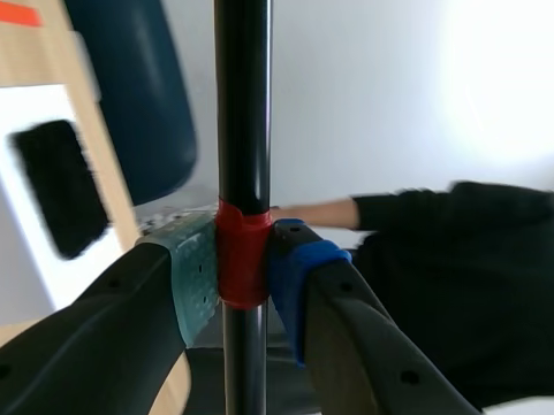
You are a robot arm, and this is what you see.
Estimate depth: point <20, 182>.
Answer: The depth is 11.7 inches.
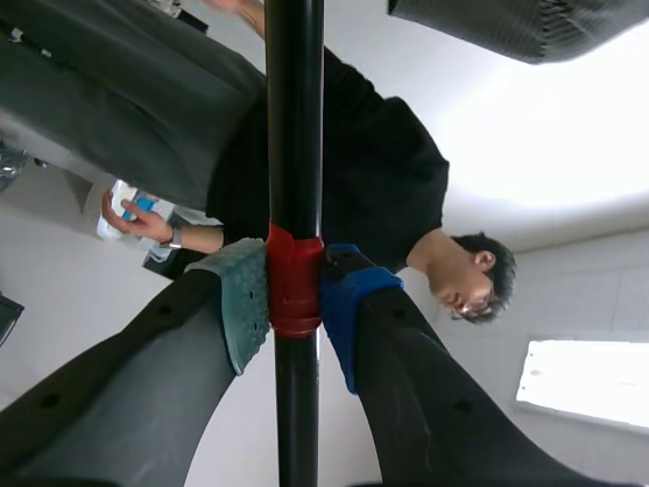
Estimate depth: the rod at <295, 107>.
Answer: The depth is 4.2 inches.
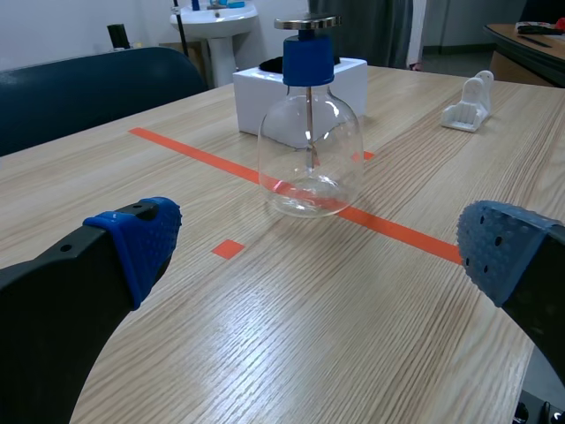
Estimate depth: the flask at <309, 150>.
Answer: The depth is 10.6 inches.
